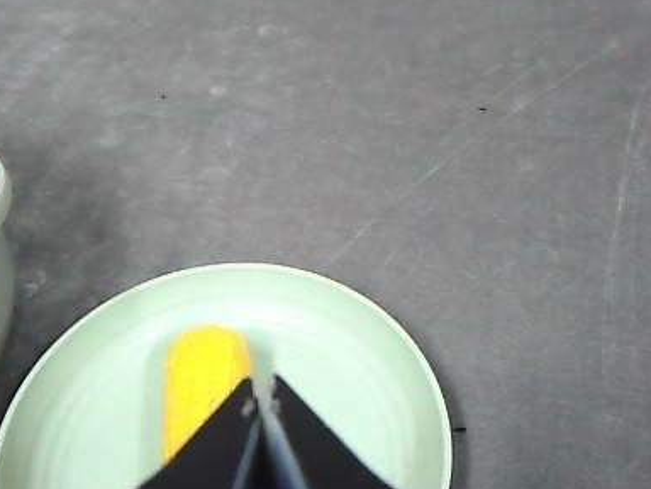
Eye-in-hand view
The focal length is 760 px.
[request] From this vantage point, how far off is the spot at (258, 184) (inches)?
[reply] Approximately 18.9 inches.
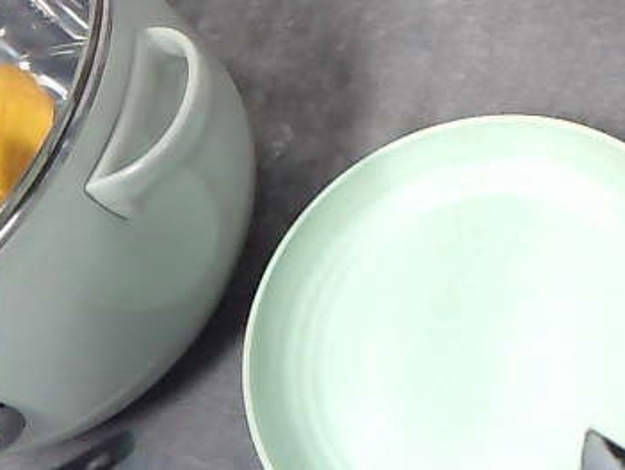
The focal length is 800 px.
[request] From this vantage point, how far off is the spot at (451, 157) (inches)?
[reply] Approximately 14.3 inches.
